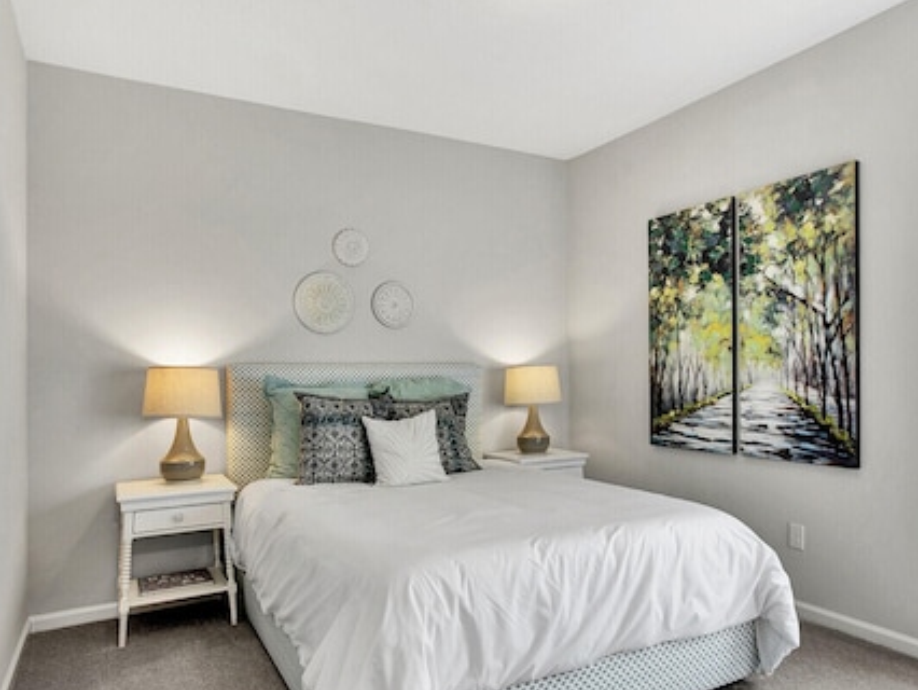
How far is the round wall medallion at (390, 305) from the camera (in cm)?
419.1
